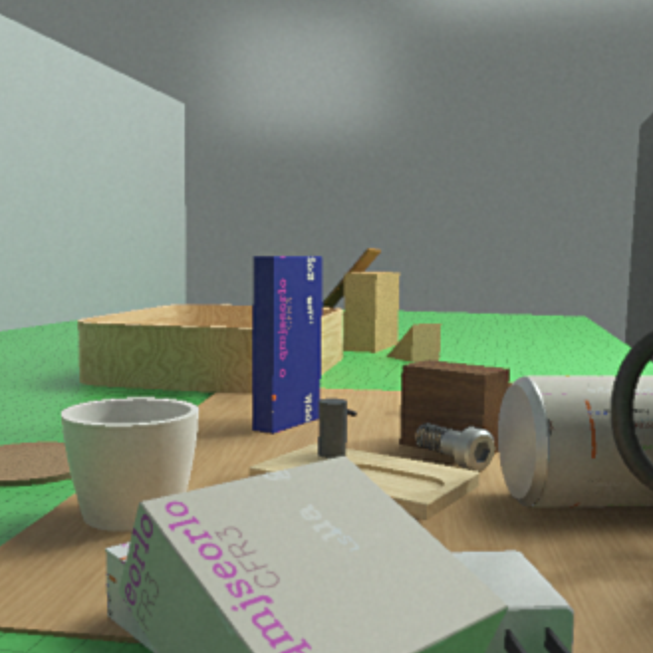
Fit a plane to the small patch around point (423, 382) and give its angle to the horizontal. 90°.
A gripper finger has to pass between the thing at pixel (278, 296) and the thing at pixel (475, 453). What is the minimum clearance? 106 millimetres.
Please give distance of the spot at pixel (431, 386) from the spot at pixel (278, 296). 122 millimetres.
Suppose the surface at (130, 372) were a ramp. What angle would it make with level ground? 90°.
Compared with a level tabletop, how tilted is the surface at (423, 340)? 90°.
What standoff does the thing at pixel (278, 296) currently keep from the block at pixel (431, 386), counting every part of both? 85 millimetres.
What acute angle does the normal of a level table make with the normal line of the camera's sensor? 85°.
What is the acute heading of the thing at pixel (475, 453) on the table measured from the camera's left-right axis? 55°.
